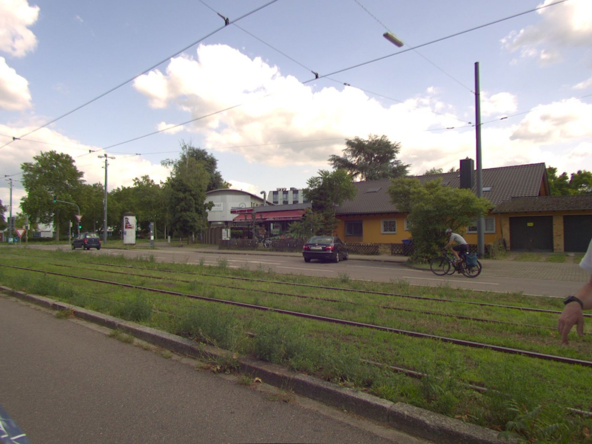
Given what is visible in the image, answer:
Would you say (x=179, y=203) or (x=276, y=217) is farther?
(x=179, y=203)

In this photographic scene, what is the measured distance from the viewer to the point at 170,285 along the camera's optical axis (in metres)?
10.6

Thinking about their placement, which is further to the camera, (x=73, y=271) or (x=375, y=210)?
(x=375, y=210)

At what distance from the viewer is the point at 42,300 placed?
7340 mm

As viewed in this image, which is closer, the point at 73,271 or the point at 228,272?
the point at 228,272

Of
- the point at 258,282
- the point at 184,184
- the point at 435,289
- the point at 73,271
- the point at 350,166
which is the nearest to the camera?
the point at 435,289

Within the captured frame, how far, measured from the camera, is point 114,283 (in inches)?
439

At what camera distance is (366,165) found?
58.6 meters

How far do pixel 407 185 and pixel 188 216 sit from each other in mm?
28464

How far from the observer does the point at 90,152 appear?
1749 cm

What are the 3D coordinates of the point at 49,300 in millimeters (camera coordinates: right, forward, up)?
(-5113, 7472, -1578)

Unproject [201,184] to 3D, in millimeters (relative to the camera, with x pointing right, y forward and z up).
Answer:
(-12406, 47916, 4722)

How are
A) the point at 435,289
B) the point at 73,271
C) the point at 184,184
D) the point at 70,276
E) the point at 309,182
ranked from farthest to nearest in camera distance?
the point at 184,184 > the point at 309,182 > the point at 73,271 > the point at 70,276 > the point at 435,289

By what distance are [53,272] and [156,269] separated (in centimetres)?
389

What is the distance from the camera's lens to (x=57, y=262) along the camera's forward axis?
66.2 ft

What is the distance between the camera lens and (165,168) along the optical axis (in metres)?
49.2

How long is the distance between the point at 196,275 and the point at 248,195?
185 feet

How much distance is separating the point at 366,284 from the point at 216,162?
68.7 m

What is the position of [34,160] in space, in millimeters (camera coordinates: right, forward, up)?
(-52977, 72830, 12199)

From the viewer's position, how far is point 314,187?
33724mm

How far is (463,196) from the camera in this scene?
16886mm

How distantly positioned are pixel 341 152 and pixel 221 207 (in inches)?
961

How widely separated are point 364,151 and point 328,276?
50.5 meters
